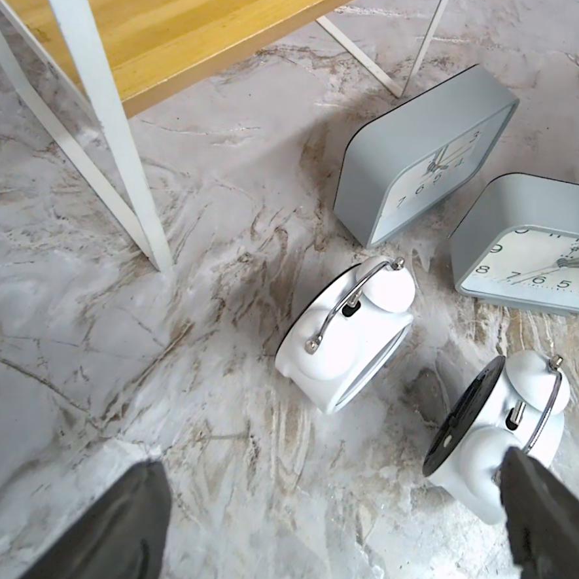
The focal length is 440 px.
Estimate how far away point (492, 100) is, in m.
0.329
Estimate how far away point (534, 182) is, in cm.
29.5
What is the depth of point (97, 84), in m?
0.173
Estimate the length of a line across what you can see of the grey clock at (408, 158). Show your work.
True size ≈ 15.7 cm
Endpoints: (335, 212), (505, 88)
Apparent size = √((505 - 335)² + (212 - 88)²) = 210 px
